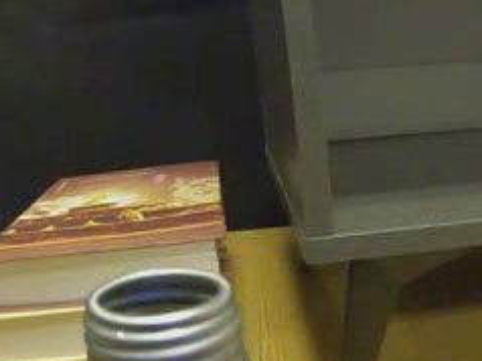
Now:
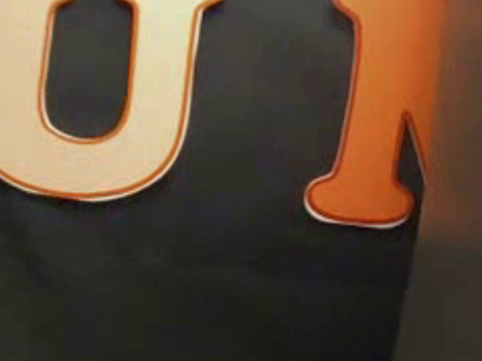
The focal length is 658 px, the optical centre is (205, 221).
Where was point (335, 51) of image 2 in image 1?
out of view
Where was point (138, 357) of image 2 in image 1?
[56, 132]
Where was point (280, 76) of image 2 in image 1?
out of view
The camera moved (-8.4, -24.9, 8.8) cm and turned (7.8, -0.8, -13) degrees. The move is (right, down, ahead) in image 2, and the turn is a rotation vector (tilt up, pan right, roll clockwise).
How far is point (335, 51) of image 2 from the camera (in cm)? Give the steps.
In image 1: out of view, so can't triangulate
Estimated depth: about 70.8 cm
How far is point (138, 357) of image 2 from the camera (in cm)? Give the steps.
In image 1: (56, 132)
Lens distortion: too large to triangulate
Estimated depth: about 79.0 cm
